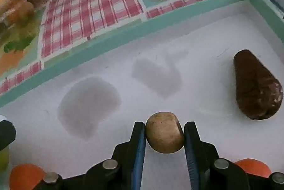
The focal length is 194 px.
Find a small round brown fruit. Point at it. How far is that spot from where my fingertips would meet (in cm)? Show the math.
Where the fingertips would meet: at (164, 131), depth ≈ 12.9 cm
Small round brown fruit: at (164, 136), depth ≈ 10.7 cm
Forward = object depth − fingertip depth = 10.7 − 12.9 = -2.2 cm
Right of the fingertips ≈ 0.0 cm
Down from the fingertips ≈ -0.3 cm
Straight-line distance = √(forward² + right² + down²) = √((-2.2)² + 0.0² + (-0.3)²) = 2.2 cm
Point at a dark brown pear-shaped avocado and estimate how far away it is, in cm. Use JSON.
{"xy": [257, 90], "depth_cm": 11.5}
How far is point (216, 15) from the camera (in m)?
0.17
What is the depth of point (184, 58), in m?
0.16
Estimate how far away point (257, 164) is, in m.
0.10
